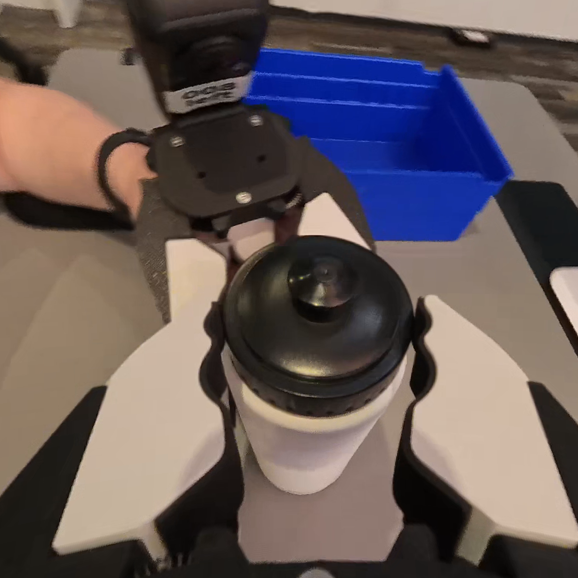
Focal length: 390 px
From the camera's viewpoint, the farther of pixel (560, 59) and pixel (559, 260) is pixel (560, 59).
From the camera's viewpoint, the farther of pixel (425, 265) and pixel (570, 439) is pixel (425, 265).
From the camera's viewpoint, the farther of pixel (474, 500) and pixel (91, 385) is pixel (91, 385).
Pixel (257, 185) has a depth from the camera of 19.8 centimetres.
